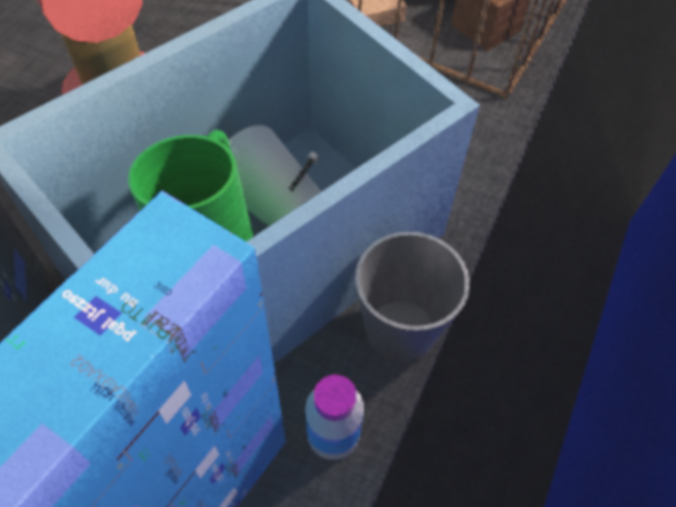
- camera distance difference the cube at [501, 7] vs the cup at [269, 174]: 0.152 meters
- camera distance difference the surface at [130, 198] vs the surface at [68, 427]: 0.351 meters
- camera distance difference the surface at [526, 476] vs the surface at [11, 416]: 1.172 meters
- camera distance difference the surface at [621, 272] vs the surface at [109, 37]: 1.023 meters
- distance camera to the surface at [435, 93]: 0.523 meters
